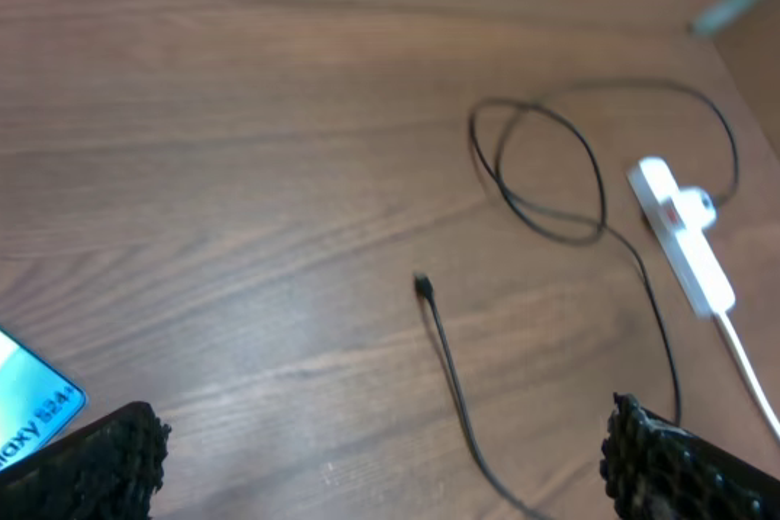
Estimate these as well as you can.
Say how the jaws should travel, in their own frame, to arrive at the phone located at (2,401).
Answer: Left: 24.3 cm, then down: 13.8 cm, then forward: 15.3 cm.
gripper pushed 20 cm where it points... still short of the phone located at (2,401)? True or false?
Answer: False.
